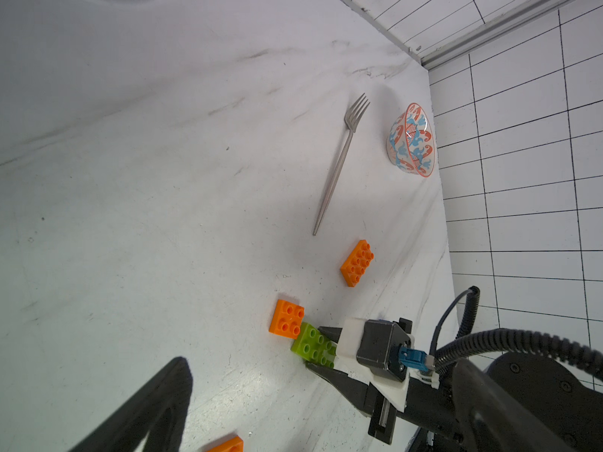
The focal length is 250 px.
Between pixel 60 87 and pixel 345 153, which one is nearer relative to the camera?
pixel 60 87

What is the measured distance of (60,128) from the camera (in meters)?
0.173

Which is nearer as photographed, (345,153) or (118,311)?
(118,311)

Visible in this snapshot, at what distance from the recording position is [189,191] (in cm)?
22.1

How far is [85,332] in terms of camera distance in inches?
6.80

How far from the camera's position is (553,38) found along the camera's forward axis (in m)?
0.488

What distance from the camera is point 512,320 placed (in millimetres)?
593

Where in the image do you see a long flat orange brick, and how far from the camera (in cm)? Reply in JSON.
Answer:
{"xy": [357, 263], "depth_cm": 34.7}

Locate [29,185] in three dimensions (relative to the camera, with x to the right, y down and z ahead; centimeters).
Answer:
(-15.6, -2.2, 16.2)

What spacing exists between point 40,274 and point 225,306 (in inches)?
4.66

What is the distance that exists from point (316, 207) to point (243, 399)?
20.5 centimetres

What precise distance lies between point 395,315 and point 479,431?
386 millimetres

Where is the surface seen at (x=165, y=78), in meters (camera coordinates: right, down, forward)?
(-0.108, -0.111, 0.215)

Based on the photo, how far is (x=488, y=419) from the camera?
69 millimetres

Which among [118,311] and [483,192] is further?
[483,192]

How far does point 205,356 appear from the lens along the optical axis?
219mm

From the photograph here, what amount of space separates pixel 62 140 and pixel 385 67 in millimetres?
494

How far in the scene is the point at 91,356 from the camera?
17.4 cm

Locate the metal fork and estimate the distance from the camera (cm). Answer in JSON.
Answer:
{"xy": [335, 172], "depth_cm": 34.3}
